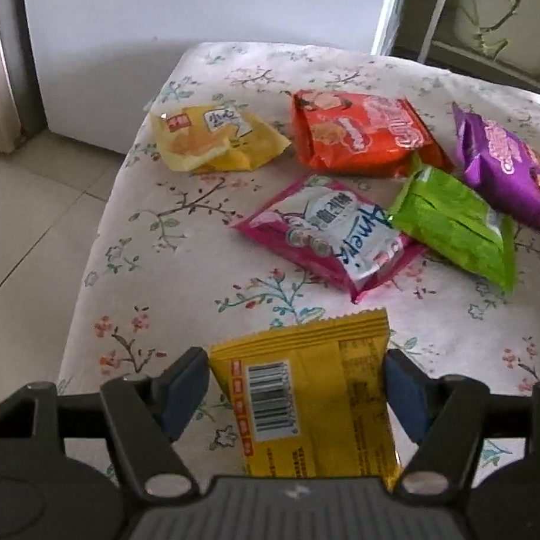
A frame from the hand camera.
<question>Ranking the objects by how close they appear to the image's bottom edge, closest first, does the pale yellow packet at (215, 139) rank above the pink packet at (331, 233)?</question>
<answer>No.</answer>
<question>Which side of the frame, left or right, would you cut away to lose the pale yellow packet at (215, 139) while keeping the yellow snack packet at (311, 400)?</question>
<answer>Left.</answer>
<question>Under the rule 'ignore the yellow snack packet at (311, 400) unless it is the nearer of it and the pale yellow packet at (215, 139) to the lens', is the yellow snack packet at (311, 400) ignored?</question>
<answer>No.</answer>
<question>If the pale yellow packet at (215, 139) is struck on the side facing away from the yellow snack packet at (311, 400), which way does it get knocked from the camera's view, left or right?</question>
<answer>Right.</answer>
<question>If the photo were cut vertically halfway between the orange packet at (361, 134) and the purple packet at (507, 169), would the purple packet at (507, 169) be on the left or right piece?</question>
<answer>Right.</answer>
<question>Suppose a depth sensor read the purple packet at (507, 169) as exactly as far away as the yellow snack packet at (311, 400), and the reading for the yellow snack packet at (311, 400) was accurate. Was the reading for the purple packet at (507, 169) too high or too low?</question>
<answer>Too low.</answer>
